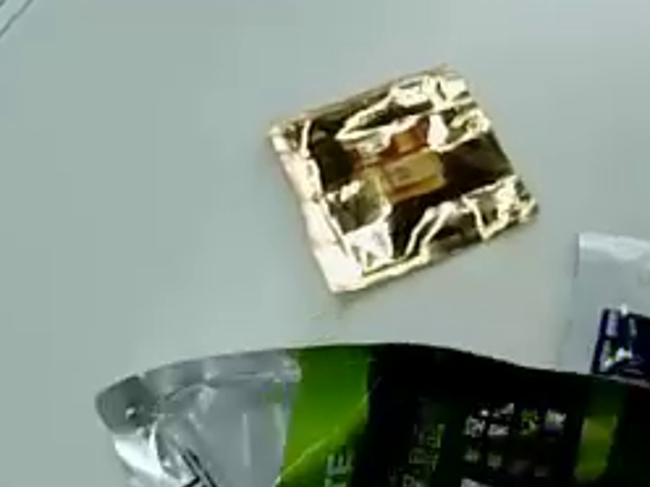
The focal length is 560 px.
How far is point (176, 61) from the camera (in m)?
0.182
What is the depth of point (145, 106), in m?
0.175
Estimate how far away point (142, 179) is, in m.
0.164
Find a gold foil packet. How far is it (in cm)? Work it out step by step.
Position in the image: (402, 179)
Edges: (304, 212), (497, 138)
Size in the image = √((497 − 304)² + (212 − 138)²) = 207 px
Physical size ≈ 6.2 cm
Distance from the camera = focal length × physical size ÷ size in the image = 560 × 6.2 ÷ 207 = 16.8 cm
